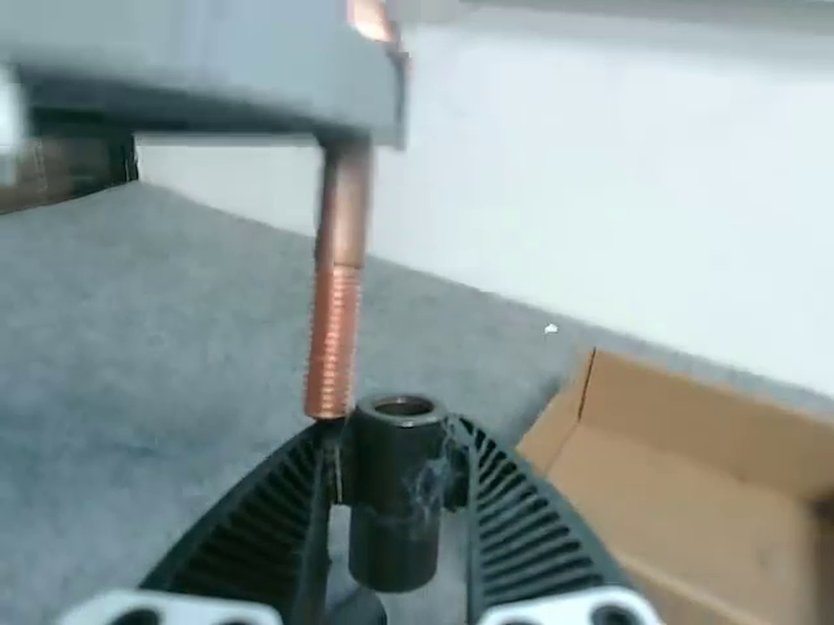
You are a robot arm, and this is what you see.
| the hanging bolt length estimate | 55 mm. |
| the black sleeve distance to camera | 111 mm. |
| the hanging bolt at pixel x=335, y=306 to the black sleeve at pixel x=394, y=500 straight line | 39 mm. |
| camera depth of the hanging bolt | 115 mm. |
